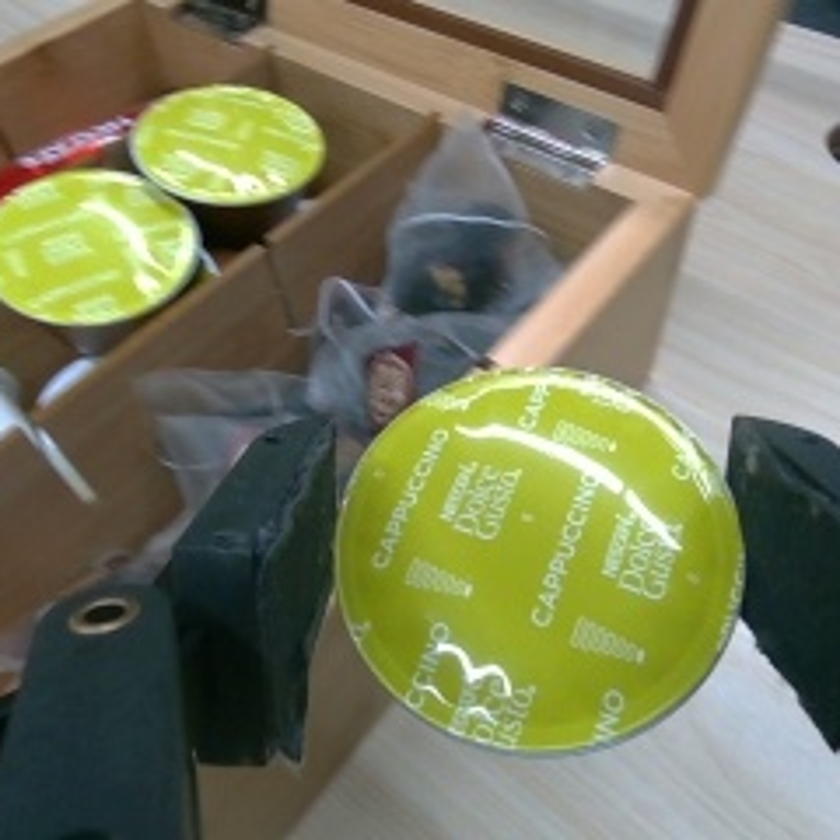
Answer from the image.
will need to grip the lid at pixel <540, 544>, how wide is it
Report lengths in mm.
46 millimeters
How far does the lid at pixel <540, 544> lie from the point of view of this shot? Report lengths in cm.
8.6 centimeters
